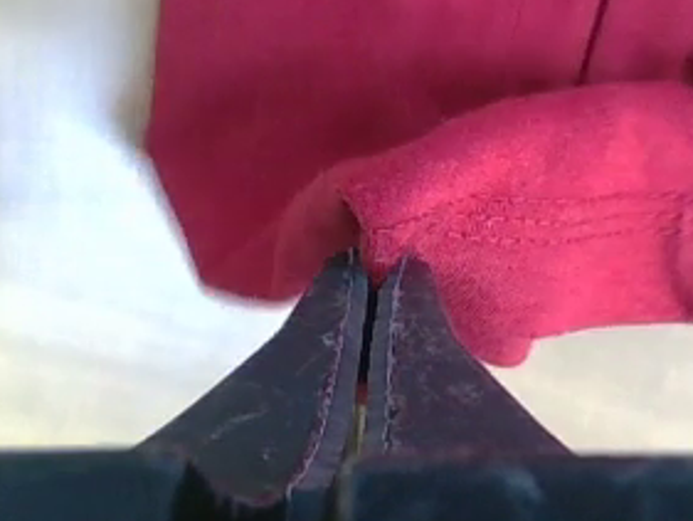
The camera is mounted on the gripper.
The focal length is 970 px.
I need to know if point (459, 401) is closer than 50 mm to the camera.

Nope.

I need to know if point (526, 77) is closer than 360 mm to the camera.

Yep.

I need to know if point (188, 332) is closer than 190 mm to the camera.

Nope.

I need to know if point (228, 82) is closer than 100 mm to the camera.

Nope.

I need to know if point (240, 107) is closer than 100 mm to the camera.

Nope.

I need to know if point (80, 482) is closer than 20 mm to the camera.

Nope.

